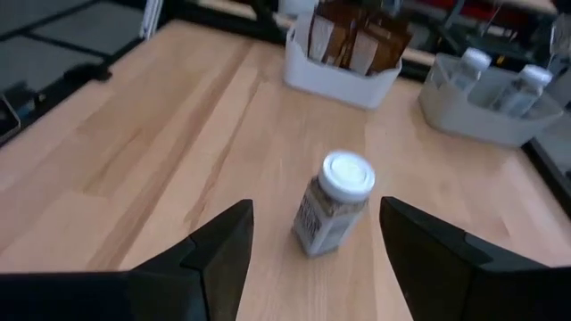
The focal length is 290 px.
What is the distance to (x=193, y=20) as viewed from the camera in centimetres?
61.9

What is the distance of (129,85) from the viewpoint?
16.93 inches

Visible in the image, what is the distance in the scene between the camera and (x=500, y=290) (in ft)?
0.171

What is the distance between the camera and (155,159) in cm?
34.1

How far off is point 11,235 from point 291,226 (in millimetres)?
254

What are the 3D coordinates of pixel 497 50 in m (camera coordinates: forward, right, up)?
(2.060, 1.528, 0.806)

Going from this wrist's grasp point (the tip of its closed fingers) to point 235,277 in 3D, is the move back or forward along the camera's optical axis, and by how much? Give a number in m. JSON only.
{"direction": "back", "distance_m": 0.027}

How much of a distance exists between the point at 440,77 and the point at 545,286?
544 mm

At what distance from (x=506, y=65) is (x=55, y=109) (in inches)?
103.29

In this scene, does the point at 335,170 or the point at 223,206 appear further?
the point at 223,206

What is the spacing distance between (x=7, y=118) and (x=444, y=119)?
605 millimetres

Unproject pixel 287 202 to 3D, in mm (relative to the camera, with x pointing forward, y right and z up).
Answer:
(335, 2, -48)

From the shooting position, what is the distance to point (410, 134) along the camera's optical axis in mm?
484

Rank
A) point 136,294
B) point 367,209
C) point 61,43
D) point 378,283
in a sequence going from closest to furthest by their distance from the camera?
point 136,294
point 378,283
point 367,209
point 61,43

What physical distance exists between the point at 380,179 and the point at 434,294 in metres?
0.333

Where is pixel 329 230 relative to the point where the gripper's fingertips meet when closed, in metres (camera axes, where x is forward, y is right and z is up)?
(0.145, 0.028, -0.042)

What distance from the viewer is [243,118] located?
42.7 centimetres

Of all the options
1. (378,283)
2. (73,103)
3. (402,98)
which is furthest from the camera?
(402,98)

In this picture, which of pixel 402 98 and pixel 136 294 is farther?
pixel 402 98

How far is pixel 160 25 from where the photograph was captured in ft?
1.923

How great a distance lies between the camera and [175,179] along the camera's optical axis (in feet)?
1.069

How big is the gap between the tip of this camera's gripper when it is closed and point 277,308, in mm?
181

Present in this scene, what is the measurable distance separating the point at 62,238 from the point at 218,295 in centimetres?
26.6

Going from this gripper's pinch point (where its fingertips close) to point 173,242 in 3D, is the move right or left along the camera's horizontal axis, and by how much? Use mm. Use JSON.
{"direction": "left", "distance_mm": 118}

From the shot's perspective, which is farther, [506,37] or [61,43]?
[506,37]

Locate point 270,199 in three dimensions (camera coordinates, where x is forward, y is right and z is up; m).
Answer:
(0.333, -0.018, -0.043)

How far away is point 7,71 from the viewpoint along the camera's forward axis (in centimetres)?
166.8
